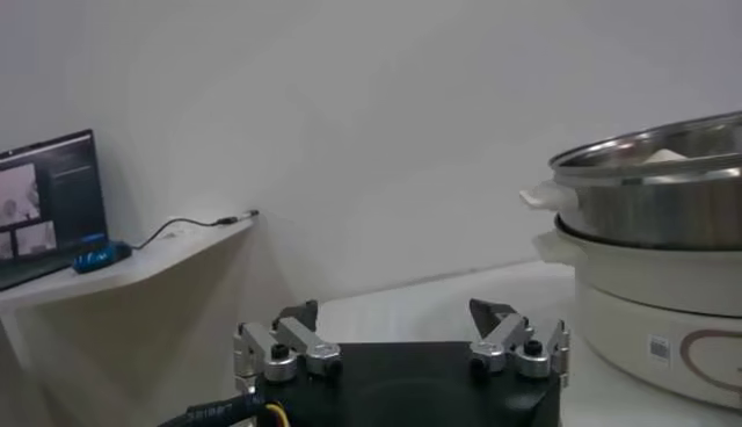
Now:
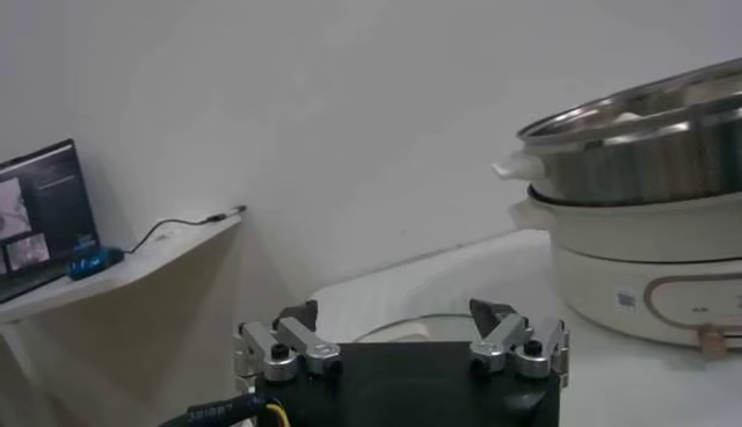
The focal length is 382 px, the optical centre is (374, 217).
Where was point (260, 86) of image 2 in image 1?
[284, 92]
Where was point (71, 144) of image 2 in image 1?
[90, 134]
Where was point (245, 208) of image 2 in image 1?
[257, 212]
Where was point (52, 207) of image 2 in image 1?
[65, 196]
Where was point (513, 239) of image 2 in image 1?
[529, 268]
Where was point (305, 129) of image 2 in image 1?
[325, 138]
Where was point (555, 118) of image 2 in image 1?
[589, 148]
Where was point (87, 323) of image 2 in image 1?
[87, 315]
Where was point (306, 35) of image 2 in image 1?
[335, 45]
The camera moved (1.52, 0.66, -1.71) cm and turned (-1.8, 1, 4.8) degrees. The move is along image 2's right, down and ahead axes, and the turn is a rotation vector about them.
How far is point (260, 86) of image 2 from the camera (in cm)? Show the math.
Match in image 1: (284, 92)
Lens distortion: small
Without the rotation = (284, 92) rotated by (1.8, -1, -4.8) degrees = (265, 86)
Shift in x = 265 − 260 = 5 px, too small to triangulate
Depth by eye ≈ 74.0 cm
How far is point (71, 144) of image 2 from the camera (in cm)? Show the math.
Match in image 1: (90, 134)
Lens distortion: small
Without the rotation = (90, 134) rotated by (1.8, -1, -4.8) degrees = (71, 145)
Shift in y = 145 − 144 = 1 px, too small to triangulate
Depth by eye ≈ 78.5 cm
